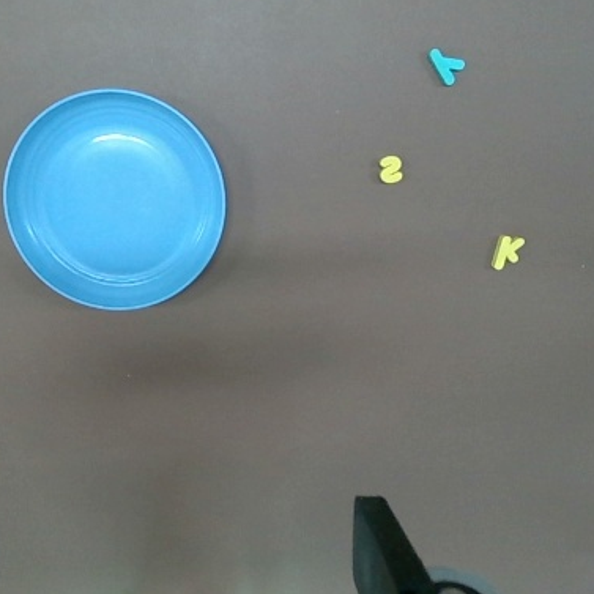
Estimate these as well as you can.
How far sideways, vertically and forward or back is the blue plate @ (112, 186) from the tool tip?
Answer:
left: 8.3 centimeters, up: 11.2 centimeters, forward: 40.5 centimeters
